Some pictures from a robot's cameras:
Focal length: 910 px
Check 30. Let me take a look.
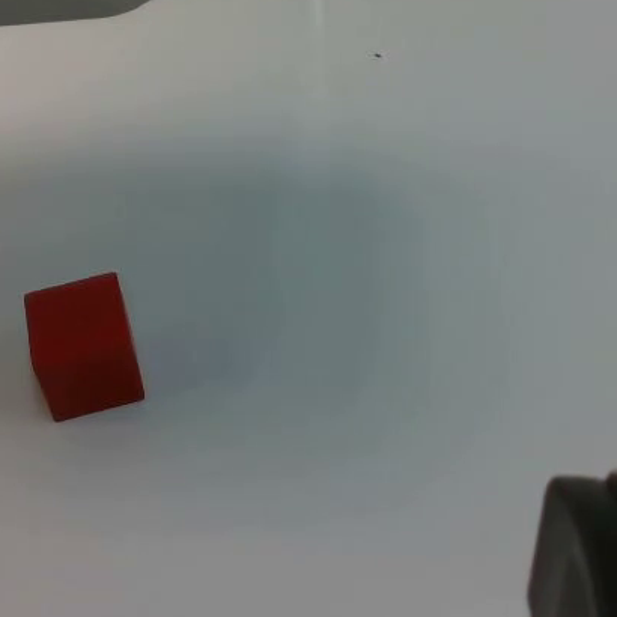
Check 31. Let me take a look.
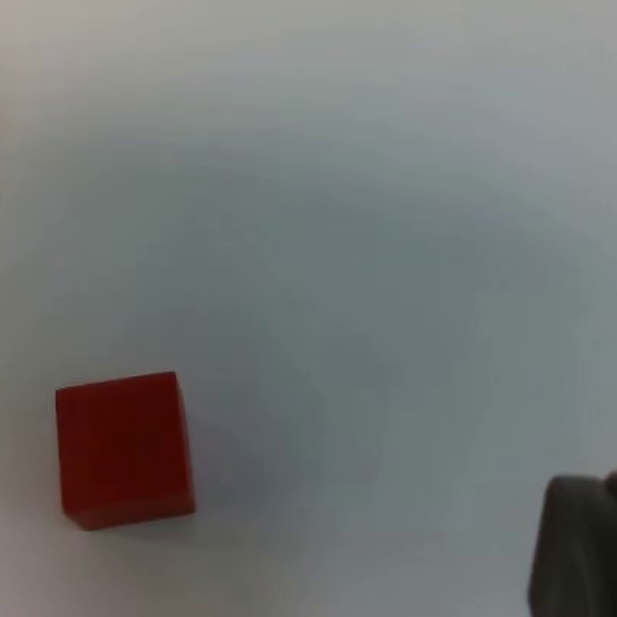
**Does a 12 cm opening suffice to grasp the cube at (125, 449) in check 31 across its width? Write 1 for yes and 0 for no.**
1

